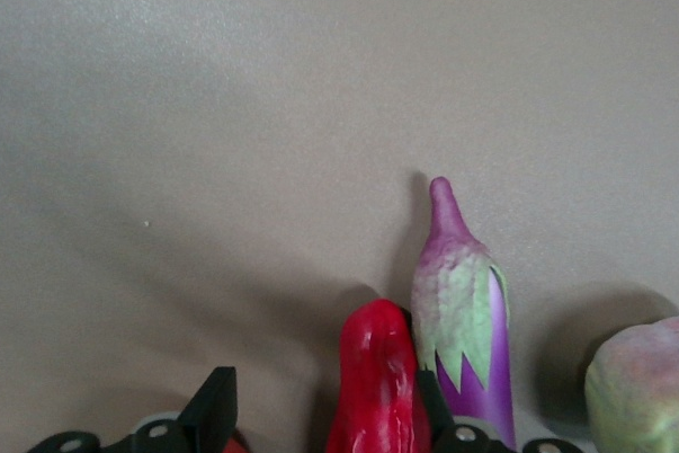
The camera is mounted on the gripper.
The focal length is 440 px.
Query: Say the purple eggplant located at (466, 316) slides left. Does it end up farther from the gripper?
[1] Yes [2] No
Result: [2]
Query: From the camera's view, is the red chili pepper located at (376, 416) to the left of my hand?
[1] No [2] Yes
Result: [1]
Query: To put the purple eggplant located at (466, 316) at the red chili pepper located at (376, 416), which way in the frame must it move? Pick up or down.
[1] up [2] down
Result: [2]
